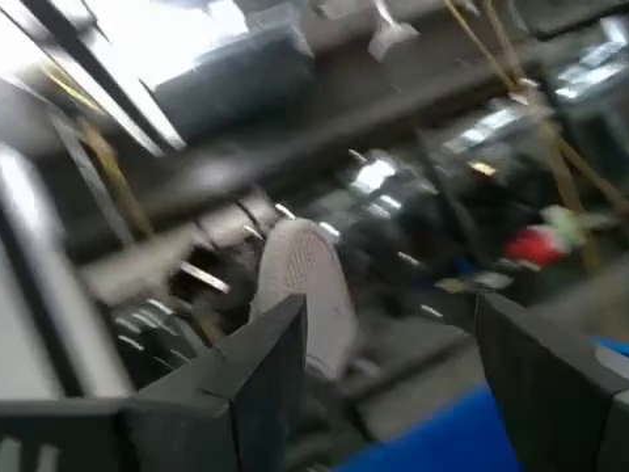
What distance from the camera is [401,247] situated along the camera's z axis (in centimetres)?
412.2

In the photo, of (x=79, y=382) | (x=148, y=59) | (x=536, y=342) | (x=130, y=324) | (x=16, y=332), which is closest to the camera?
(x=536, y=342)

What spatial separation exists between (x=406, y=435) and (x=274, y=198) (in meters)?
3.544

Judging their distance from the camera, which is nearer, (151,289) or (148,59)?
(148,59)

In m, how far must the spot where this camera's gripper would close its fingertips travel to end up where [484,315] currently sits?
0.021

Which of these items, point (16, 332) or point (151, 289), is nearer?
point (16, 332)

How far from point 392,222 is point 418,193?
1.284 ft

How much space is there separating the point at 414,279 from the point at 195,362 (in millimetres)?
4169

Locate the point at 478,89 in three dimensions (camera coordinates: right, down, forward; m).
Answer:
(1.670, -1.481, 4.175)

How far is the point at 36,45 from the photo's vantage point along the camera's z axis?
1.478 m

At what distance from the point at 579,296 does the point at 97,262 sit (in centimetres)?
431.7

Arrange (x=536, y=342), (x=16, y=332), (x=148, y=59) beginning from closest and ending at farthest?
1. (x=536, y=342)
2. (x=148, y=59)
3. (x=16, y=332)

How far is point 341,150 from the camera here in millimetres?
4064

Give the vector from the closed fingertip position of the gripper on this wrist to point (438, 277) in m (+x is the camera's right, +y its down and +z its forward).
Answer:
(1.200, 0.387, 3.983)

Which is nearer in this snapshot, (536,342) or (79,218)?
(536,342)

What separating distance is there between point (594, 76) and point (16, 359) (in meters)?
5.713

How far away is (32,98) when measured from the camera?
3248 millimetres

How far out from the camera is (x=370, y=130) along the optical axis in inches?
161.19

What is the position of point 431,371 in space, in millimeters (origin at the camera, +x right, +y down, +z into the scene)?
(320, 368, 1130)

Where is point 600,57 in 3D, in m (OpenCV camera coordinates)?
(3.007, -1.883, 4.180)

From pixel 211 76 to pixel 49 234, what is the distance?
1950mm

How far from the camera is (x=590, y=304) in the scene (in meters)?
3.458

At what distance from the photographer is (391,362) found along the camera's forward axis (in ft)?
3.791

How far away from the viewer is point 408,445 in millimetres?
553

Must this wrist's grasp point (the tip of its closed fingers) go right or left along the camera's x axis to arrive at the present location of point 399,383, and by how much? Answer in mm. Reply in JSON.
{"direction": "right", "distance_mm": 201}

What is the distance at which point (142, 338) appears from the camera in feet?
12.484

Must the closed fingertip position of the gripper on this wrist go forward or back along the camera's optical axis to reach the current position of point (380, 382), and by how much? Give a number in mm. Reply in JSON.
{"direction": "forward", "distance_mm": 982}
